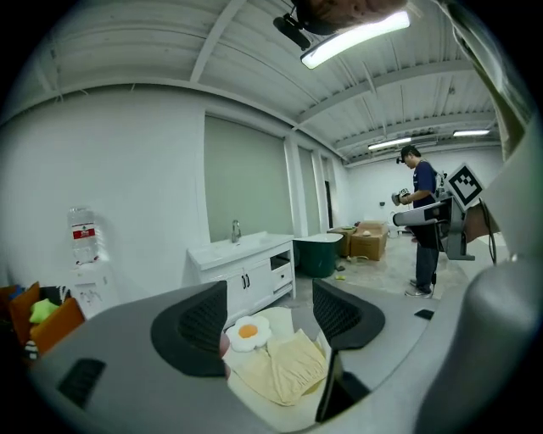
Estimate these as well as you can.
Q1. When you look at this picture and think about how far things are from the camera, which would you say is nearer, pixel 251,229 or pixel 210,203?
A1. Pixel 210,203.

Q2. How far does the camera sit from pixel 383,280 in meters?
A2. 1.34 m.

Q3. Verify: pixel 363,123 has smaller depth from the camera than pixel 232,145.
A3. No.

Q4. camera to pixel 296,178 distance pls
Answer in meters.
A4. 2.27 m.

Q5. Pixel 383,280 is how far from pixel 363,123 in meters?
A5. 3.13 m.

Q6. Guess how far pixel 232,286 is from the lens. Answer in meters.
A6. 0.93 m.

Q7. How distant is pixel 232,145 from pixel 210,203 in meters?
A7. 0.87 m.

